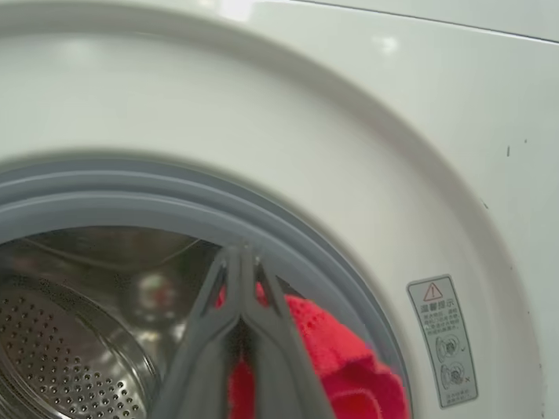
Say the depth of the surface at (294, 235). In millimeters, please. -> 170
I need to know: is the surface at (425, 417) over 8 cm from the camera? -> yep
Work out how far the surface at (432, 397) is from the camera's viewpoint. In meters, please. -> 0.201
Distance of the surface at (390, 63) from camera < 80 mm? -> nope
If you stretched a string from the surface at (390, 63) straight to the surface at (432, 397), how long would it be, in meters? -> 0.164
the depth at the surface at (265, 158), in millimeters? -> 167
